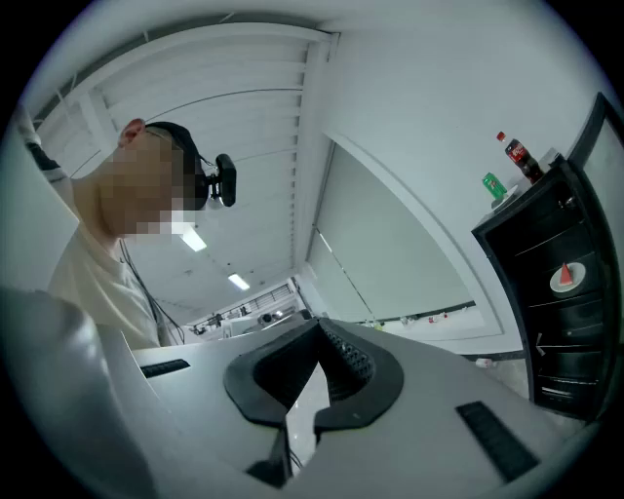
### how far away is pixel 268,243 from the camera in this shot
3.025 metres.

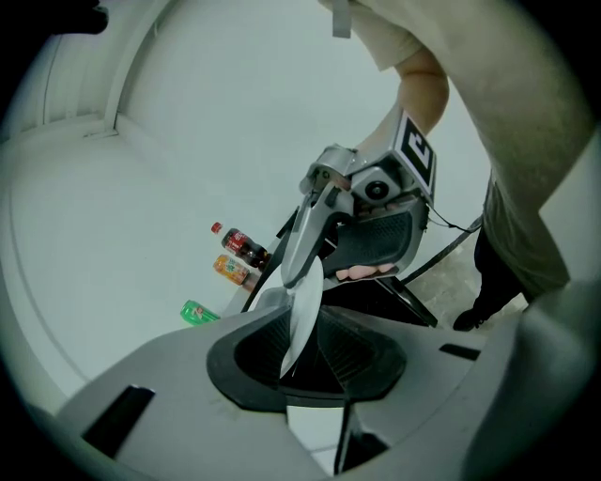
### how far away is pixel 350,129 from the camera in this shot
0.527 metres.

